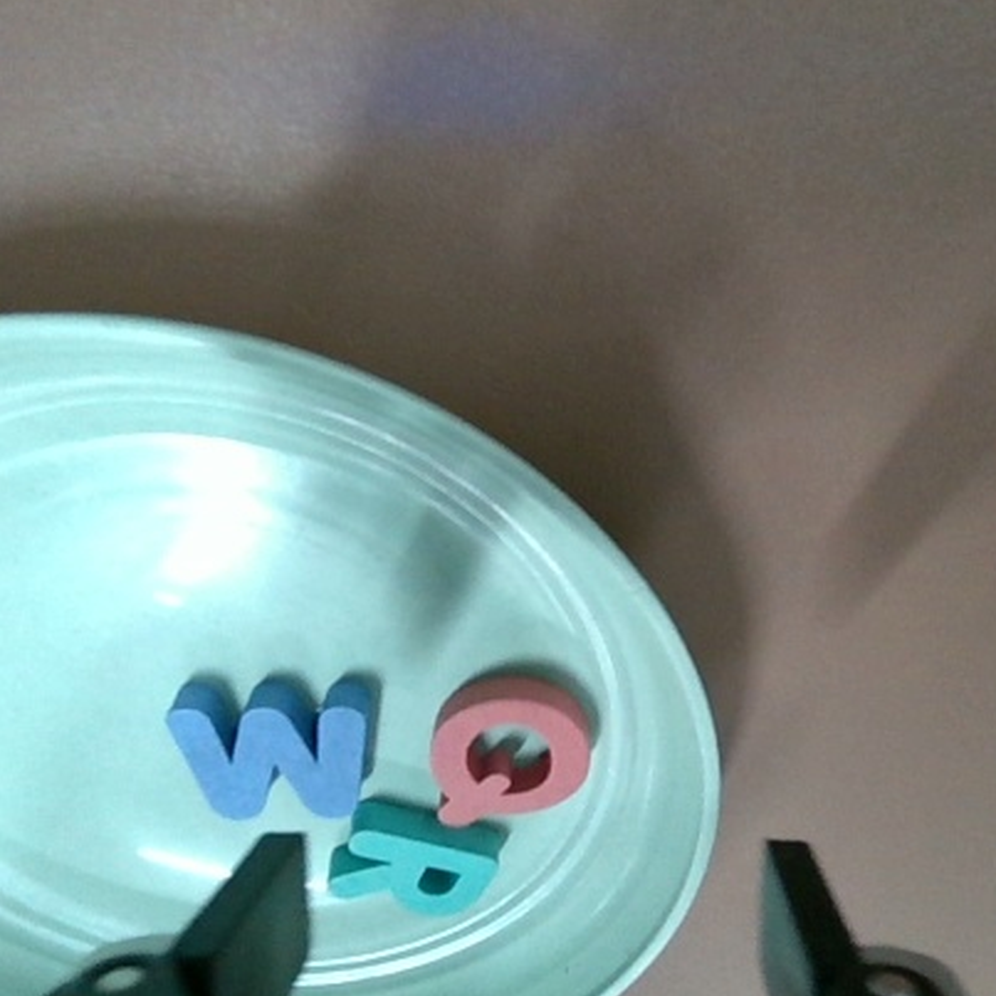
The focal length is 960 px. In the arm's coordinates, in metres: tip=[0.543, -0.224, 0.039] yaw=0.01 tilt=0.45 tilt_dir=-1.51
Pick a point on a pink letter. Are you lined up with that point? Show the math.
Pink letter: at (480, 779)
Going straight down, the gripper lands at: (540, 757)
Gap right in the picture ≈ -0.012 m
Gap up in the picture ≈ -0.006 m
Picture right, in the arm's axes = (cos(yaw), sin(yaw)) = (cos(0.01), sin(0.01)) = (1.000, 0.010)
Picture up, in the arm's axes = (-sin(yaw), cos(yaw)) = (-0.010, 1.000)
Move = gap right × picture right + gap up × picture up = -0.012 × (1.000, 0.010) + (-0.006) × (-0.010, 1.000) = (-0.012, -0.006) m
Goal = tip + move = (0.543, -0.224) + (-0.012, -0.006) = (0.531, -0.230) m
Distance to move = √((-0.012)² + (-0.006)²) = 0.013 m
Lined up (within 0.02 m)? 0.013 < 0.02, so yes
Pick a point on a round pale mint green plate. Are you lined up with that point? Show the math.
Round pale mint green plate: at (63, 517)
Going straight down, the gripper lands at: (540, 757)
Gap right in the picture ≈ -0.082 m
Gap up in the picture ≈ 0.056 m
Picture right, in the arm's axes = (cos(yaw), sin(yaw)) = (cos(0.01), sin(0.01)) = (1.000, 0.010)
Picture up, in the arm's axes = (-sin(yaw), cos(yaw)) = (-0.010, 1.000)
Move = gap right × picture right + gap up × picture up = -0.082 × (1.000, 0.010) + 0.056 × (-0.010, 1.000) = (-0.083, 0.055) m
Goal = tip + move = (0.543, -0.224) + (-0.083, 0.055) = (0.460, -0.169) m
Distance to move = √((-0.083)² + 0.055²) = 0.100 m
Lined up (within 0.02 m)? 0.100 ≥ 0.02, so no
